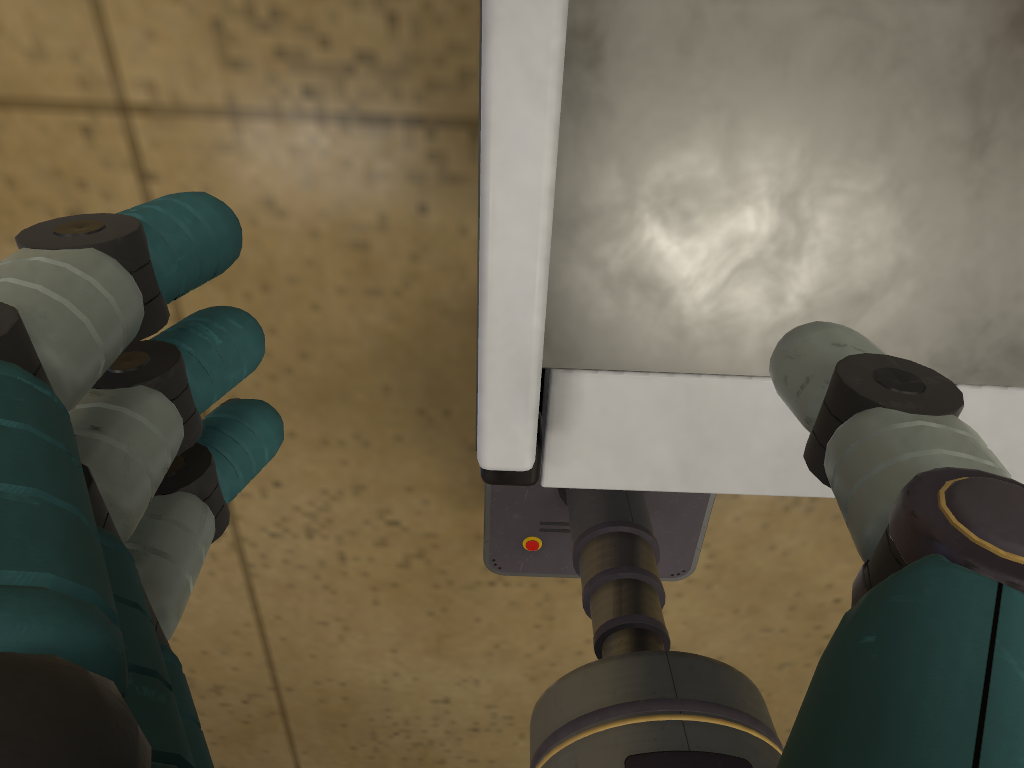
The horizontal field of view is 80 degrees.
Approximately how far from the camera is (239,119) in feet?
4.134

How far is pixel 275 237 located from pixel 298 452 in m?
0.615

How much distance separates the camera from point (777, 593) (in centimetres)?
197.2

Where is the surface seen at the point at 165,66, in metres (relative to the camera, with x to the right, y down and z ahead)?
(-0.691, -0.633, 1.211)

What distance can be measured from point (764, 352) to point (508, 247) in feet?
0.818

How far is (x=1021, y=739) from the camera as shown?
0.269 feet

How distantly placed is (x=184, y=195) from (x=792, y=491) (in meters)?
0.585

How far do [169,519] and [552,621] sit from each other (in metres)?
2.049

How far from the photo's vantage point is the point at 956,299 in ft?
1.615

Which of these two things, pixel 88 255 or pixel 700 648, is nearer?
pixel 88 255

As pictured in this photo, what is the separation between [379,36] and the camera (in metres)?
1.181

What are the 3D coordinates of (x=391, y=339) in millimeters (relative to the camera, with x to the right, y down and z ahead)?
(-301, -111, 1517)

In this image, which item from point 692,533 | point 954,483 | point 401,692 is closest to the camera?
point 954,483

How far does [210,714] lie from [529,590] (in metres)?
1.420

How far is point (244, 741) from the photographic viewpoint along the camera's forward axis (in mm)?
2450

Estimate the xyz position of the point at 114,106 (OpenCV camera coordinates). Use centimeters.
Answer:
(-81.8, -57.1, 125.0)

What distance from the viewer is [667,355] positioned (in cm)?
52.1

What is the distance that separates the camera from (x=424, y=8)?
3.793 ft

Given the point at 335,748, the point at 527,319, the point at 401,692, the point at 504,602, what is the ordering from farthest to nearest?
the point at 335,748, the point at 401,692, the point at 504,602, the point at 527,319

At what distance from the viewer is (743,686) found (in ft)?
2.668

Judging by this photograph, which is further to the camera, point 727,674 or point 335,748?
point 335,748

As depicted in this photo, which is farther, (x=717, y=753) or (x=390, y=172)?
(x=390, y=172)

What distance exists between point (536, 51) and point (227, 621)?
2.220 meters
